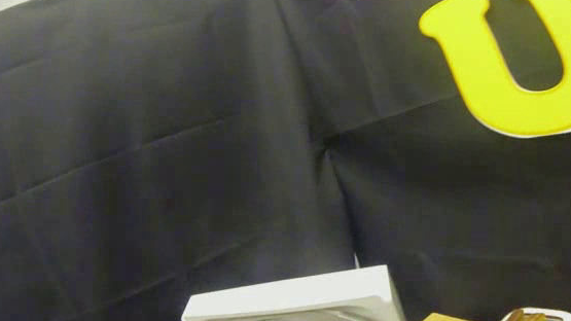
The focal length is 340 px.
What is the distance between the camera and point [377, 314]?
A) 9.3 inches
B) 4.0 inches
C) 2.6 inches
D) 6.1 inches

A)

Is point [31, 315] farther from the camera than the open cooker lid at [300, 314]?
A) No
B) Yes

B)

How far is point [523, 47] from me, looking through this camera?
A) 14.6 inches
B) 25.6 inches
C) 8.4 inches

A)

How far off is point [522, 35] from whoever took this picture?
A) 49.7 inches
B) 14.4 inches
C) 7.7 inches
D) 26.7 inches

B)

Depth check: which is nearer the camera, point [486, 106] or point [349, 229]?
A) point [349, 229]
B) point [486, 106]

B)

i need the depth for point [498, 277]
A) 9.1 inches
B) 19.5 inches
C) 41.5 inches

B)

